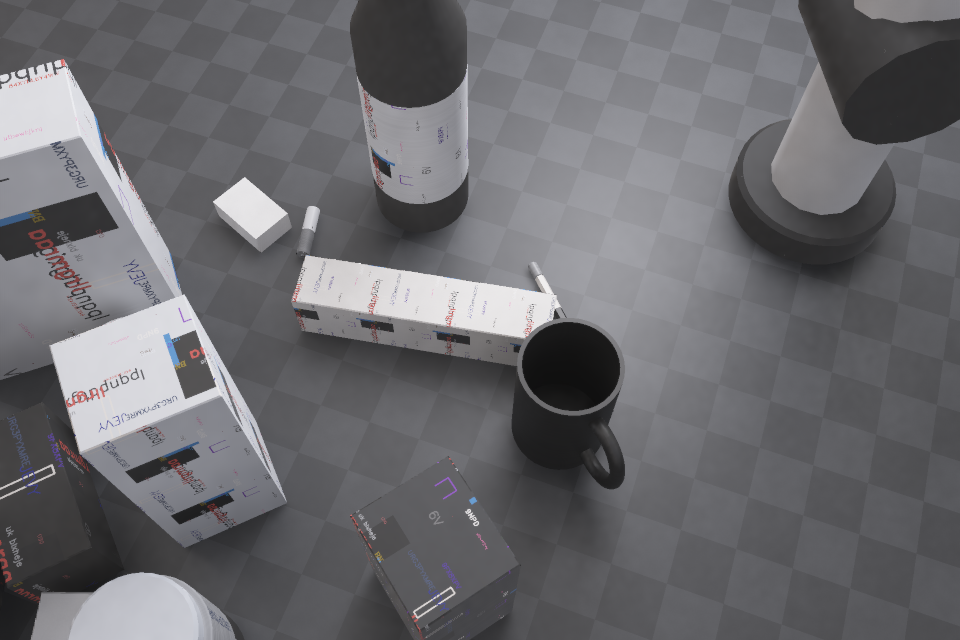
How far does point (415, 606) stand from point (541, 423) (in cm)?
15.4

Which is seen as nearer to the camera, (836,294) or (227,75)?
(836,294)

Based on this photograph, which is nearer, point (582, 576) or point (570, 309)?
point (582, 576)

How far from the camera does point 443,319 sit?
65.4 cm

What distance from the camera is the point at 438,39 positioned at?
575 millimetres

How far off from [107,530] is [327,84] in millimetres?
418

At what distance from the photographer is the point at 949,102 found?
58.1cm

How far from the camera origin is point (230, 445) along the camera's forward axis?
52.5 cm

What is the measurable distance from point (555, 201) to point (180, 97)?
1.127ft

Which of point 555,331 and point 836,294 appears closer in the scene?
point 555,331

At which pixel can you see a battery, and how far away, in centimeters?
[308, 231], 73.2 centimeters

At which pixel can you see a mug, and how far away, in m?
(569,382), 0.673 m

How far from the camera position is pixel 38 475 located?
0.584 metres

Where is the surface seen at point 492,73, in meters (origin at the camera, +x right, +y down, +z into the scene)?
(0.011, -0.221, 0.824)

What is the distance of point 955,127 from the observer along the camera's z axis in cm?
79.8

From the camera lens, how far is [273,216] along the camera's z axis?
0.727 metres

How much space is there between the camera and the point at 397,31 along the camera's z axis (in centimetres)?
56.5

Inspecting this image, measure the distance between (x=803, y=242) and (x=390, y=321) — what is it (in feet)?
1.052

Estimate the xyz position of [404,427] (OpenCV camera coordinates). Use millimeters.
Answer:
(-55, 78, 666)
